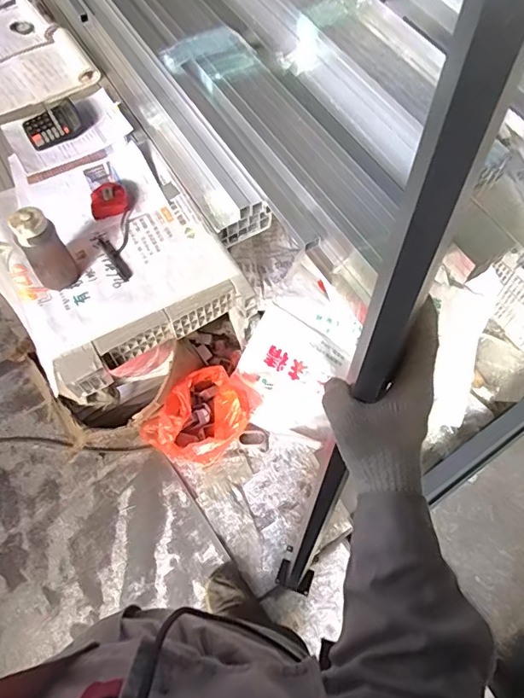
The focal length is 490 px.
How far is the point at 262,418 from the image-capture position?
1.482 meters

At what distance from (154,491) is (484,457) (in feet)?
3.080

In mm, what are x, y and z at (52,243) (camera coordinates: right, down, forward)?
(-399, -201, 926)

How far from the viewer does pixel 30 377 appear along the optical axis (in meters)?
1.556

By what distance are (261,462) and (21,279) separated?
817mm

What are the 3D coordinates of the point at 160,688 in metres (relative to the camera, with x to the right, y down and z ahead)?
(-0.058, 0.192, 0.276)

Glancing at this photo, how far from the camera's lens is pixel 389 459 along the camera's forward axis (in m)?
0.403

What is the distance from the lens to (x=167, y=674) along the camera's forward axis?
28.8 cm

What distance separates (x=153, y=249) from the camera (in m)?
1.077

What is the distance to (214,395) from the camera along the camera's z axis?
147.4cm

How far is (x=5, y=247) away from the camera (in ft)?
3.505

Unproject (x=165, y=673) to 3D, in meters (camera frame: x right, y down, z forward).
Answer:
(-0.057, 0.192, 0.288)

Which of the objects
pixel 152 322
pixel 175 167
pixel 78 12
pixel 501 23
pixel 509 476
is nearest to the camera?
pixel 501 23

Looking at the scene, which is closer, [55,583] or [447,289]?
[55,583]

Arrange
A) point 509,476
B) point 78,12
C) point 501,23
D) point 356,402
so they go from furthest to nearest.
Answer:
point 509,476 → point 78,12 → point 356,402 → point 501,23

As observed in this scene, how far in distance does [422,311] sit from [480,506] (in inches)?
47.90

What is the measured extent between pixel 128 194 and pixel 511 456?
1.293 meters

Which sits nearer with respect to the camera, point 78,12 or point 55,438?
point 78,12

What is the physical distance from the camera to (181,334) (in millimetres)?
1075

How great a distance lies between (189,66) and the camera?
1199 millimetres

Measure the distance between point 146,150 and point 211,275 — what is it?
376 millimetres

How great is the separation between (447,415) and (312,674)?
130.8 centimetres

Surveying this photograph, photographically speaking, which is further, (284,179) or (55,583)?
(55,583)
